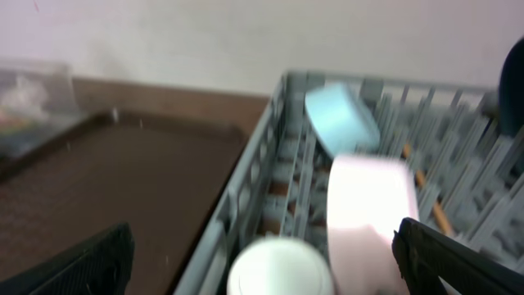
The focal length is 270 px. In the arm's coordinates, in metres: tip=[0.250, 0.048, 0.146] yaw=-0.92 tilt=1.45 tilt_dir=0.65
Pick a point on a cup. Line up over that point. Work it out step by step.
Cup: pixel (278, 266)
Going straight down, the gripper lands: below the image
Offset right in the image ≈ 0.011 m
Offset up in the image ≈ 0.028 m
Image right, in the arm's axes = (cos(yaw), sin(yaw)) = (cos(-0.92), sin(-0.92)) = (0.606, -0.796)
Image up, in the arm's axes = (-sin(yaw), cos(yaw)) = (0.796, 0.606)
Move = offset right × image right + offset up × image up = 0.011 × (0.606, -0.796) + 0.028 × (0.796, 0.606) = (0.029, 0.008) m
Target = tip + move = (0.250, 0.048) + (0.029, 0.008) = (0.279, 0.056) m
Length of the move = √(0.029² + 0.008²) = 0.030 m
Lined up before moving (within 0.02 m)? 0.030 ≥ 0.02, so no
